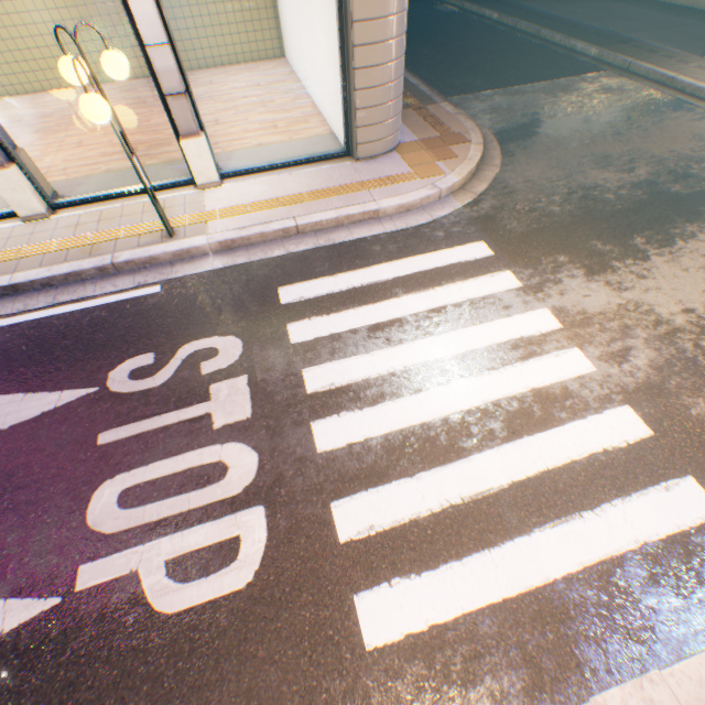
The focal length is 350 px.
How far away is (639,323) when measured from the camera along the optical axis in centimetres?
428

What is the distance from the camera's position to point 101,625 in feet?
8.92

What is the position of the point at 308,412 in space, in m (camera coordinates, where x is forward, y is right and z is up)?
(3.75, -0.46, -0.64)

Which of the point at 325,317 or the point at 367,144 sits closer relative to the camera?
the point at 325,317

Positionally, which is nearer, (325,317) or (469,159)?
(325,317)

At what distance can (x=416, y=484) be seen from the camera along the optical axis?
325 centimetres

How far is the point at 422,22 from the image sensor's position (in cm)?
1431

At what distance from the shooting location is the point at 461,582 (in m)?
2.78

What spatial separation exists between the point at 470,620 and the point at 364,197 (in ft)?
18.7

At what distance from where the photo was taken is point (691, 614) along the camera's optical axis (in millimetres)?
2594

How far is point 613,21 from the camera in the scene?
12195 mm

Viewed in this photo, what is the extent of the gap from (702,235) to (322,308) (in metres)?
5.76

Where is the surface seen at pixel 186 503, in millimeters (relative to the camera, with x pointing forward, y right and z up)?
(3240, -1524, -1392)

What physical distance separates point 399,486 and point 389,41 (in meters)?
6.49

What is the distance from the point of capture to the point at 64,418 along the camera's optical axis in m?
3.85

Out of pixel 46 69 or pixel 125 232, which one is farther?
pixel 46 69

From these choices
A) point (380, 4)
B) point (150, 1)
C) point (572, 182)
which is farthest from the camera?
point (572, 182)

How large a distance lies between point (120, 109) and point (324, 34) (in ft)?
20.4

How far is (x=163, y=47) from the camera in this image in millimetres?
4852

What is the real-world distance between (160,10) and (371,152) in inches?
142

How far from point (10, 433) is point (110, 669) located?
2.67 metres

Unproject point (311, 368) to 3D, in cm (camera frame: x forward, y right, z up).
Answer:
(410, -48, -19)

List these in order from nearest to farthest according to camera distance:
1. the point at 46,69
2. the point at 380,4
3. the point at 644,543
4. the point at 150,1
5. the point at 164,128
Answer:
the point at 644,543
the point at 150,1
the point at 380,4
the point at 164,128
the point at 46,69
